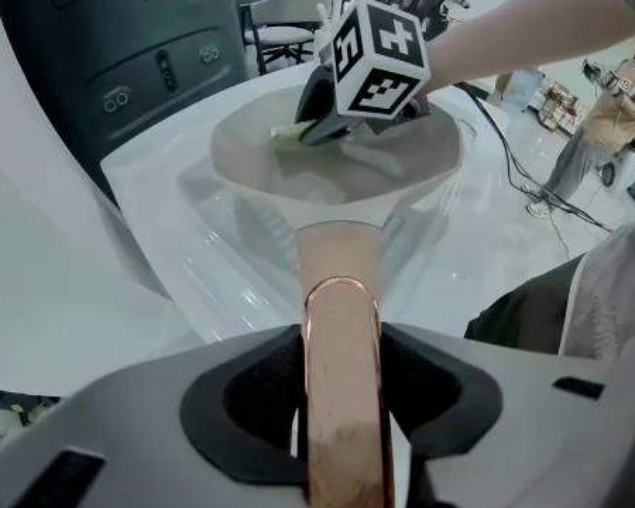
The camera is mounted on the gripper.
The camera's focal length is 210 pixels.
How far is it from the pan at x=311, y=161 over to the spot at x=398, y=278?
~21.8 centimeters
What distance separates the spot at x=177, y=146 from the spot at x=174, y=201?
~10.4 centimeters
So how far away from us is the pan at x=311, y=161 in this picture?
~30.4 centimeters
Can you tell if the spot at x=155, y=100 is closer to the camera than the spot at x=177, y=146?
no
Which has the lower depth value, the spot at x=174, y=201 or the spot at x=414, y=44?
the spot at x=414, y=44
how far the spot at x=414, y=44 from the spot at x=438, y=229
~18.2 centimeters
